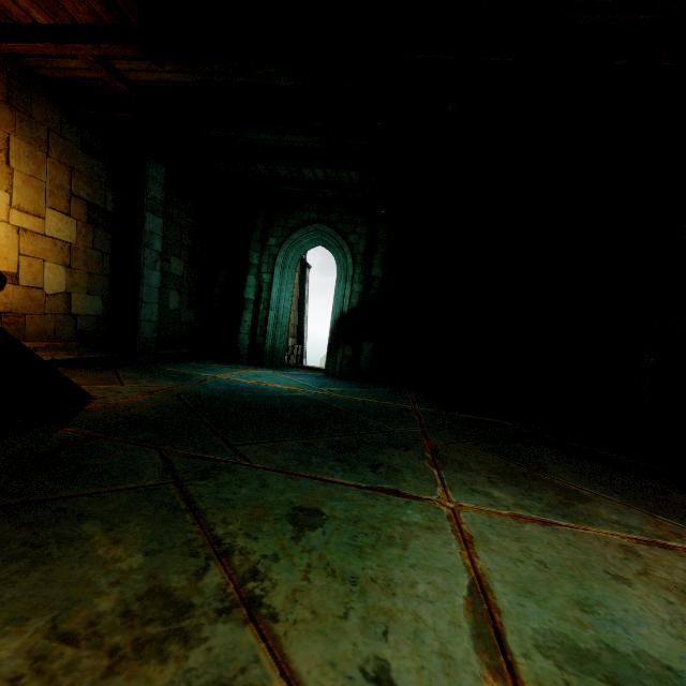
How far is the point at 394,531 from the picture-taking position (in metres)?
2.37

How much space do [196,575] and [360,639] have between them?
0.86m

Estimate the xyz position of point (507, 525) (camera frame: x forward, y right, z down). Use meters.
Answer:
(2.65, 1.27, 1.41)

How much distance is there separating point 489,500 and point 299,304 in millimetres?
17216

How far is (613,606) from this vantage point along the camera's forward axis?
75.2 inches

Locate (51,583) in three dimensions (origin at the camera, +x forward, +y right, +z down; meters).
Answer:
(1.57, -1.33, 1.10)

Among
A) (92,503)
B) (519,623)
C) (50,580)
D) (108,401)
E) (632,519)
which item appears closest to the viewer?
(50,580)

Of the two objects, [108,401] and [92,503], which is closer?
[92,503]

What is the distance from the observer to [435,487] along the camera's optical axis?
3.20 m

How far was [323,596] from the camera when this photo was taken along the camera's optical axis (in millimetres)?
1705

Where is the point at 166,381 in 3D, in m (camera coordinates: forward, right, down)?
(6.38, -3.28, 0.71)

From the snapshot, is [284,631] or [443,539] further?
[443,539]

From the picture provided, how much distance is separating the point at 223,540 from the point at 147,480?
986 mm

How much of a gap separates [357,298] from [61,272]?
21.8 feet

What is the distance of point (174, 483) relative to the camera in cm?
262

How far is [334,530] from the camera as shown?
2.29 metres

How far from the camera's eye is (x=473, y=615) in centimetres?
171

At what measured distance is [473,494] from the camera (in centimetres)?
314

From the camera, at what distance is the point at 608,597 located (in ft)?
6.49

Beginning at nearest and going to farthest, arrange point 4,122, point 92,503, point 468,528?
point 92,503 → point 468,528 → point 4,122

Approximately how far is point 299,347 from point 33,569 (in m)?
17.4

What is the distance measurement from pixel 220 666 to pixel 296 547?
0.78 metres

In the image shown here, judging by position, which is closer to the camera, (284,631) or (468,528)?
(284,631)
